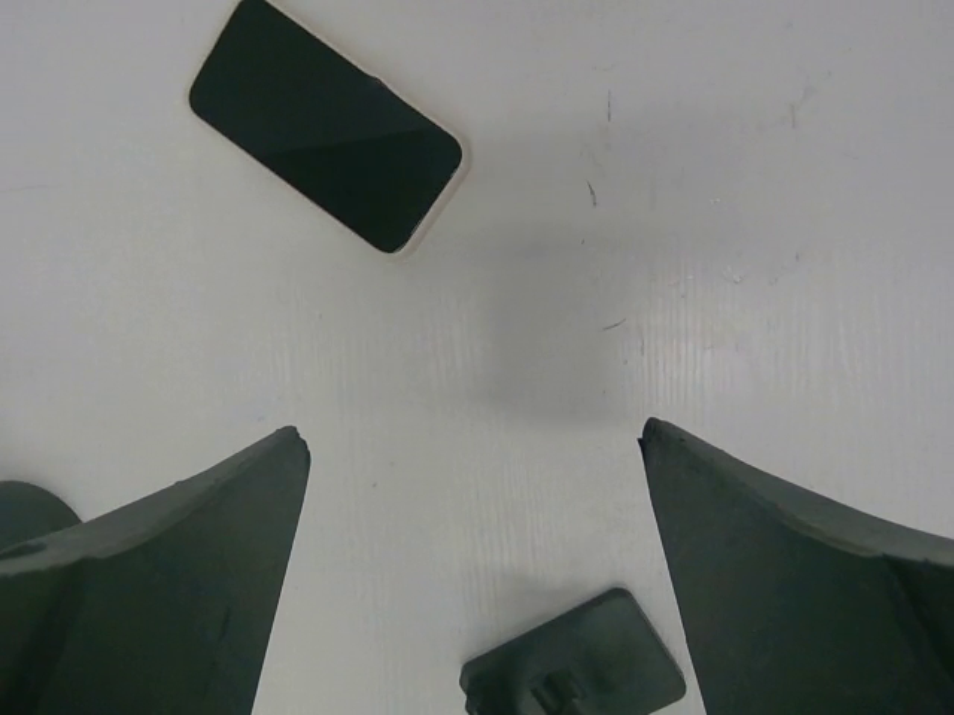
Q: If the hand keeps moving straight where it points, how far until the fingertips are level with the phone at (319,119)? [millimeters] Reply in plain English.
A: Depth-wise, along the approach, the phone at (319,119) lies in front of the fingers by 214mm.
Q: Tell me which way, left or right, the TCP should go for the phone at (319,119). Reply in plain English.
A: Horizontally, the phone at (319,119) is offset from the gripper to the left.
